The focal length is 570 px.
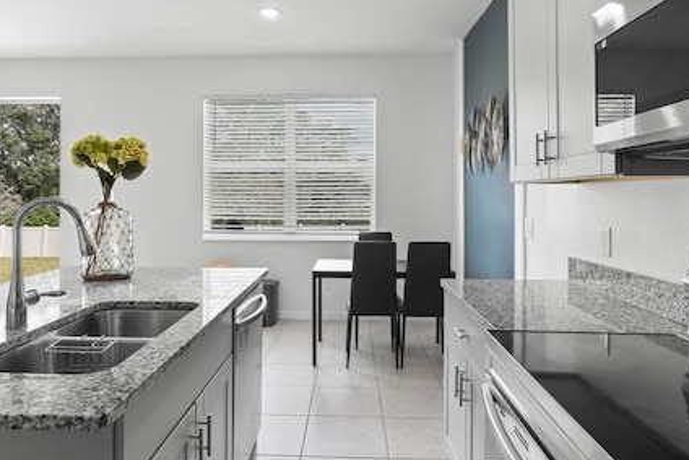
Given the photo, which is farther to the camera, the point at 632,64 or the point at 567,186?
the point at 567,186

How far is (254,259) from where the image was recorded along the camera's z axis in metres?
5.70

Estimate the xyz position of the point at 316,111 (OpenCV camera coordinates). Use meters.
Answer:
(-0.28, -1.18, 5.61)

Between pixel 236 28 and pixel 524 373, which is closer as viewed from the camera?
pixel 524 373

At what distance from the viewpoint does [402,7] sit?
4097 mm

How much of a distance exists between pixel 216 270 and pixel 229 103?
10.7 feet

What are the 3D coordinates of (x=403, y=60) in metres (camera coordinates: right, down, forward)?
(0.58, -1.66, 5.54)

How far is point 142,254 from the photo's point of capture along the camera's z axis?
18.9ft

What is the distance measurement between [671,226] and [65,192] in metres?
5.48

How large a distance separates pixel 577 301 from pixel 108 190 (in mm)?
1940

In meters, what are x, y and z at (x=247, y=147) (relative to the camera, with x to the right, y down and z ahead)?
(-0.97, -0.83, 5.67)

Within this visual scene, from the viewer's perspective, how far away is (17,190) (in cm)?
585

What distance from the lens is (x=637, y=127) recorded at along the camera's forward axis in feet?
4.31

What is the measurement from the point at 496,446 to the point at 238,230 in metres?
4.53

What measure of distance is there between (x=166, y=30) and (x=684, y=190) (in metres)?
4.10

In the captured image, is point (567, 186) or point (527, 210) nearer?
point (567, 186)

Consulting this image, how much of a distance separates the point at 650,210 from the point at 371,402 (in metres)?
2.01

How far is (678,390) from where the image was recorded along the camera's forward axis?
1.13 m

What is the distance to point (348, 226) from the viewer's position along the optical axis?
5.71 metres

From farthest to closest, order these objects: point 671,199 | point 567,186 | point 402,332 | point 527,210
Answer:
point 402,332
point 527,210
point 567,186
point 671,199

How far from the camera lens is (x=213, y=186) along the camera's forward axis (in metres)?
5.70

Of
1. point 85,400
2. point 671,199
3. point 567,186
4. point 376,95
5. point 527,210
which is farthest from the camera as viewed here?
point 376,95

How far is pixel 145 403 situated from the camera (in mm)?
1208
